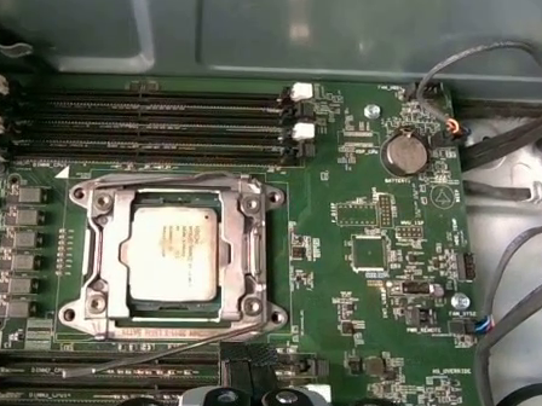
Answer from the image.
the pale silver-grey square chip est. width:
4.3 cm.
viewer distance to the pale silver-grey square chip:
21.7 cm.
